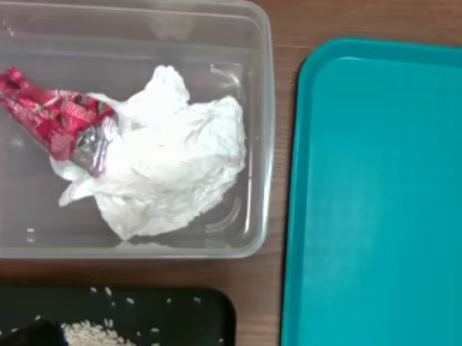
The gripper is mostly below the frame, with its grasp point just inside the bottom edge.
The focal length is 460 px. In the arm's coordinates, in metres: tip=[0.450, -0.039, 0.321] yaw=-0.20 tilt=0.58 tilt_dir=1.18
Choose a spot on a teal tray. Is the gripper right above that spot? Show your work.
Teal tray: pixel (445, 239)
Where the gripper would land: (243, 259)
Offset right in the image ≈ 0.190 m
Offset up in the image ≈ 0.018 m
Image right, in the arm's axes = (cos(yaw), sin(yaw)) = (cos(-0.20), sin(-0.20)) = (0.980, -0.199)
Image up, in the arm's axes = (-sin(yaw), cos(yaw)) = (0.199, 0.980)
Move = offset right * image right + offset up * image up = 0.190 * (0.980, -0.199) + 0.018 * (0.199, 0.980) = (0.190, -0.020) m
Target = tip + move = (0.450, -0.039) + (0.190, -0.020) = (0.640, -0.059) m
Distance to move = sqrt(0.190^2 + (-0.020)^2) = 0.191 m
Lined up (within 0.02 m)? 0.191 >= 0.02, so no
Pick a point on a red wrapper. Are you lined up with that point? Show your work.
Red wrapper: pixel (58, 115)
Where the gripper would land: (243, 259)
Offset right in the image ≈ -0.149 m
Offset up in the image ≈ 0.116 m
Image right, in the arm's axes = (cos(yaw), sin(yaw)) = (cos(-0.20), sin(-0.20)) = (0.980, -0.199)
Image up, in the arm's axes = (-sin(yaw), cos(yaw)) = (0.199, 0.980)
Move = offset right * image right + offset up * image up = -0.149 * (0.980, -0.199) + 0.116 * (0.199, 0.980) = (-0.123, 0.143) m
Target = tip + move = (0.450, -0.039) + (-0.123, 0.143) = (0.327, 0.104) m
Distance to move = sqrt((-0.123)^2 + 0.143^2) = 0.189 m
Lined up (within 0.02 m)? 0.189 >= 0.02, so no
